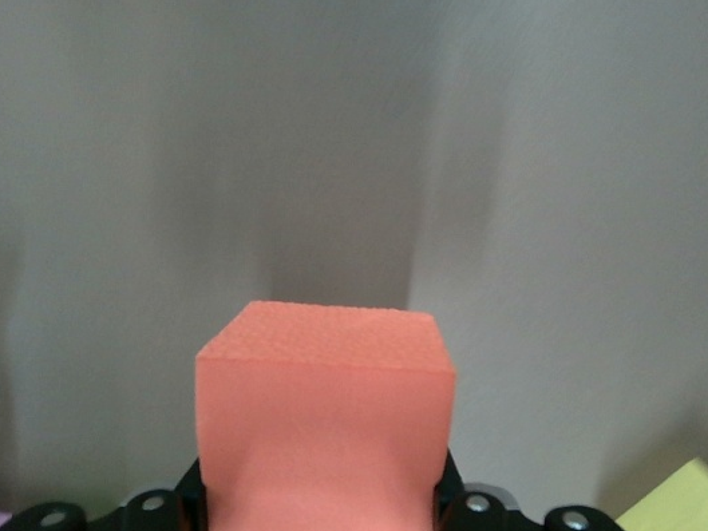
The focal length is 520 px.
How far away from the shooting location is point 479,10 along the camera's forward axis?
0.699 ft

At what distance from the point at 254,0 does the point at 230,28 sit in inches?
0.60

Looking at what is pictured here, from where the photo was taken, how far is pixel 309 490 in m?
0.117

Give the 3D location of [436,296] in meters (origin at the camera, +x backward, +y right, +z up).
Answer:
(-0.232, 0.037, -0.014)

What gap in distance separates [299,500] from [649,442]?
0.630 ft

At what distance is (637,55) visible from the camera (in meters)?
0.211

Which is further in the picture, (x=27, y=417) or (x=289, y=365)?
(x=27, y=417)

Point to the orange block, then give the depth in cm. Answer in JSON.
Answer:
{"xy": [320, 454], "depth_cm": 11.6}

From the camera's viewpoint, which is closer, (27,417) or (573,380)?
(573,380)

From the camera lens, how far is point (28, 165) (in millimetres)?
237

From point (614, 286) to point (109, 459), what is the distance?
0.834 ft

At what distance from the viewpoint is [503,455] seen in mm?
241

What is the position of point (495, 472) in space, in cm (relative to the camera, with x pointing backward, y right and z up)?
(-24.3, 6.8, -9.9)

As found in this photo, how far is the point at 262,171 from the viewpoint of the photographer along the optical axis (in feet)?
0.754

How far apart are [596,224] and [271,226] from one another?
5.59 inches

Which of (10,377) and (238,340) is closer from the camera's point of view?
(238,340)

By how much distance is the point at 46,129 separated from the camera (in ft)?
0.768

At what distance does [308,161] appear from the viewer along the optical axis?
0.228 m
